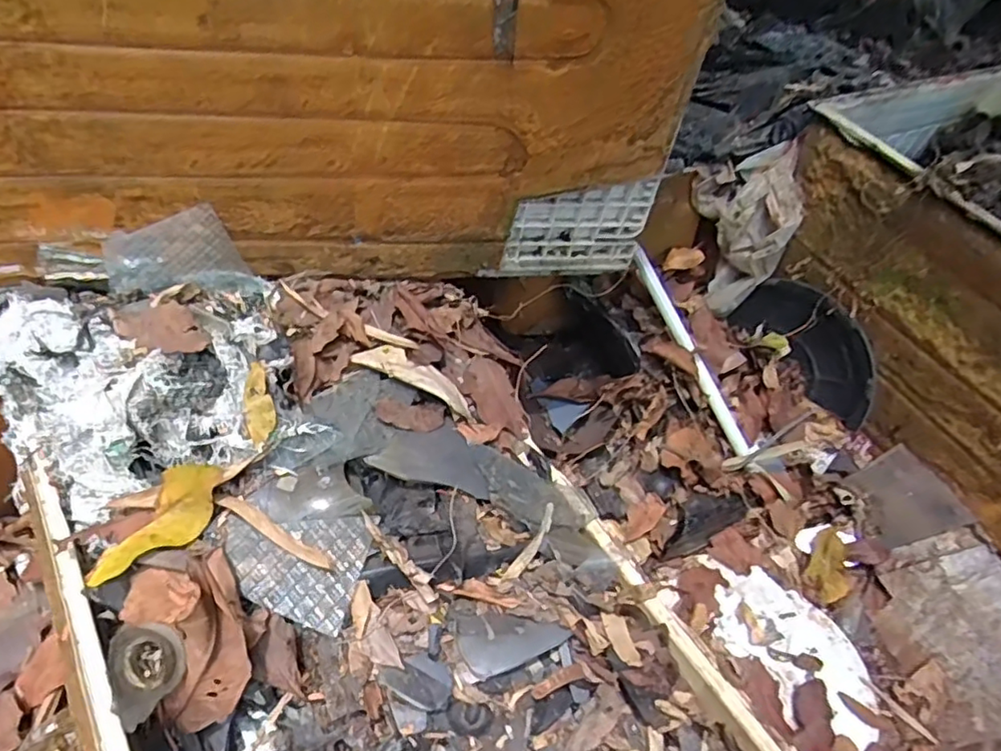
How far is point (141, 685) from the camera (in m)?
0.527
